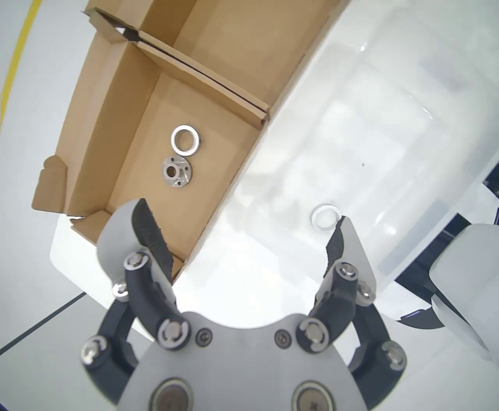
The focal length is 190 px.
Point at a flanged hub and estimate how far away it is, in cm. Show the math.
Pixel: (177, 171)
Opposite edges: (177, 155), (177, 187)
Size in pixels = 187 - 155 = 32 px
Actual size ≈ 5.5 cm
Depth = focal length × actual size / size in pixels = 190 × 5.5 / 32 = 32.7 cm
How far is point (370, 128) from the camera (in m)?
0.272
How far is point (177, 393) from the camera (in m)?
0.046
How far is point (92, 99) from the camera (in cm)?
28.9
